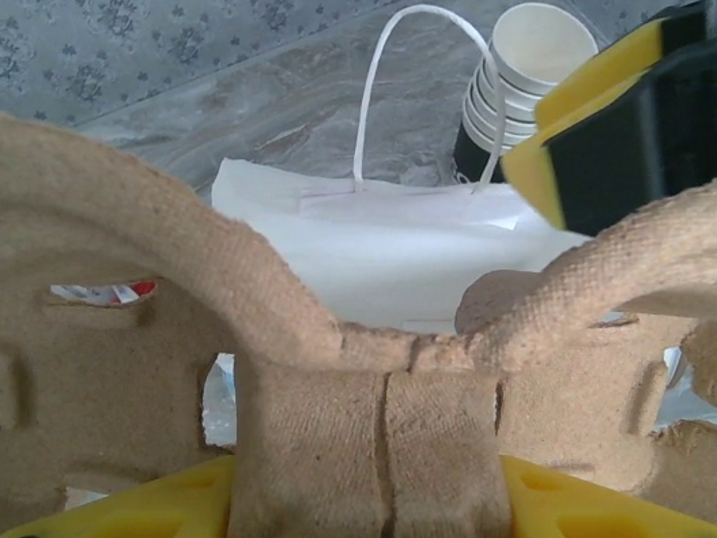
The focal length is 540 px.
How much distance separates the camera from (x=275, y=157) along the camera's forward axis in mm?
599

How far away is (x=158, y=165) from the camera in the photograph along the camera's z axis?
582 millimetres

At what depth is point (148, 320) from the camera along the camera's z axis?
0.271 ft

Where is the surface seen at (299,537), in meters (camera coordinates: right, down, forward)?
(-0.007, 0.030, 0.060)

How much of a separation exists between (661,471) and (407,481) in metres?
0.085

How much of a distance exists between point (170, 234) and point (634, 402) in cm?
10.1

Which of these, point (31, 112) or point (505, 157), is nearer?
point (505, 157)

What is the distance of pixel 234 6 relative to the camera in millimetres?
599

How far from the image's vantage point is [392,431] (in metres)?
0.063

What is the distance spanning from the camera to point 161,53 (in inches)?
23.49

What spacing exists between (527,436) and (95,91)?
624 mm

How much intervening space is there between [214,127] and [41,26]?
7.22 inches

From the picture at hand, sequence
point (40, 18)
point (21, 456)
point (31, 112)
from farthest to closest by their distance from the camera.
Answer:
point (31, 112)
point (40, 18)
point (21, 456)

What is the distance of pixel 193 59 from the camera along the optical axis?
62.7 centimetres

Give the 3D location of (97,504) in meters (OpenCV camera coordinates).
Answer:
(-0.035, 0.032, 0.071)

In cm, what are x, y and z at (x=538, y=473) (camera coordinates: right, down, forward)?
(2.7, 3.1, 8.0)

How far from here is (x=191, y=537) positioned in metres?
0.063

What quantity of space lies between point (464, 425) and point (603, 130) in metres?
0.145

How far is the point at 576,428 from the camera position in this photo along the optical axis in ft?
0.355

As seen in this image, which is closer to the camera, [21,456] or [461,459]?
[461,459]

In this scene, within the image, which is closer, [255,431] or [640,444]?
[255,431]

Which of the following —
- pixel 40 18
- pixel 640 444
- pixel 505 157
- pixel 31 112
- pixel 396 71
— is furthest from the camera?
pixel 396 71

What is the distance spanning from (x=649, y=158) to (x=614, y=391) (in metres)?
0.097
